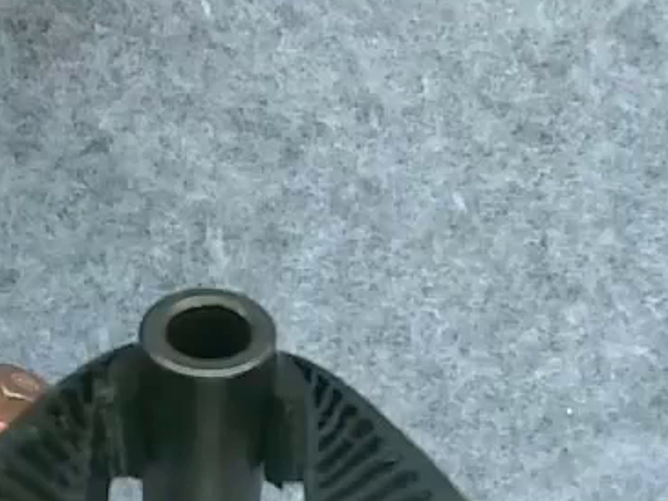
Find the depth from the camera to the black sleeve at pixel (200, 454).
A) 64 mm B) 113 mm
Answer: B
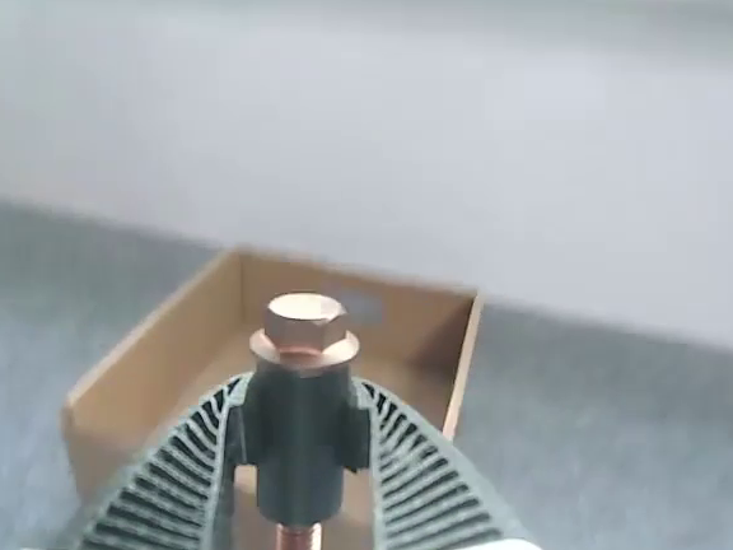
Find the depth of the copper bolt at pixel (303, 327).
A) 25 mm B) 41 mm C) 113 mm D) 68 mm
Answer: C
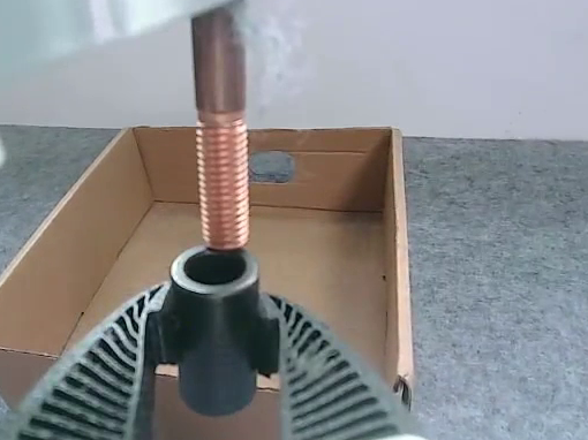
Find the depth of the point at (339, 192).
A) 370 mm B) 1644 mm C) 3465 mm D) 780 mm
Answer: A
